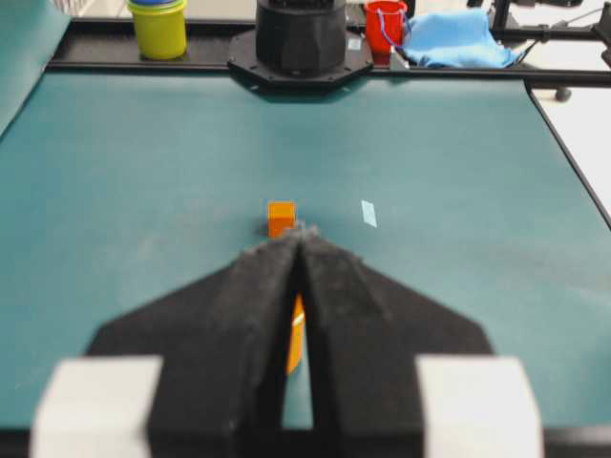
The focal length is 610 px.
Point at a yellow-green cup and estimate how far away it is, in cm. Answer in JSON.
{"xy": [159, 26], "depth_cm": 94.1}
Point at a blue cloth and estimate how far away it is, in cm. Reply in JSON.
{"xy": [459, 38], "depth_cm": 101.4}
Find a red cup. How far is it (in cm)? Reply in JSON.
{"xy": [385, 24], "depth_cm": 103.0}
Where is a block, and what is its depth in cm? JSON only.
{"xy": [281, 218], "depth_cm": 57.3}
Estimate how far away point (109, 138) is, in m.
0.751
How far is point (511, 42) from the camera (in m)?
1.120
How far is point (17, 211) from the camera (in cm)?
61.5
